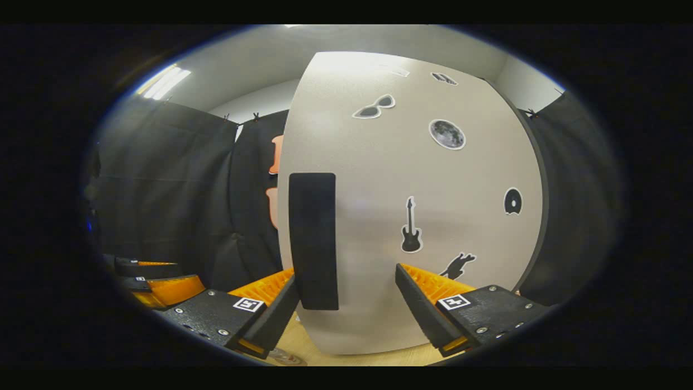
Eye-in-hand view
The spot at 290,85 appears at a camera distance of 74.1 inches.
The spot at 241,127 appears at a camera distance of 40.3 inches.
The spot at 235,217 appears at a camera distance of 37.3 inches.
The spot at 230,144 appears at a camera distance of 36.6 inches.
